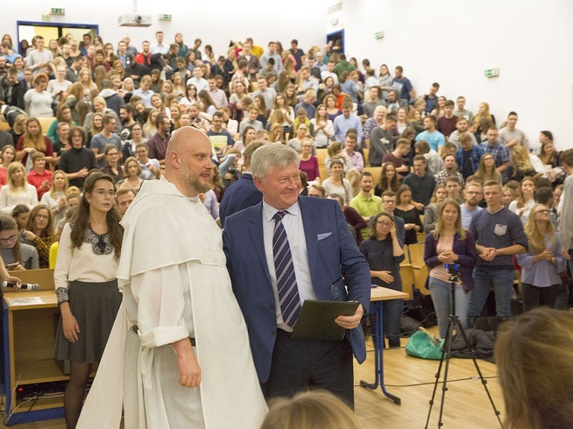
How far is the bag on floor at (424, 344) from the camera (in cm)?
668.4
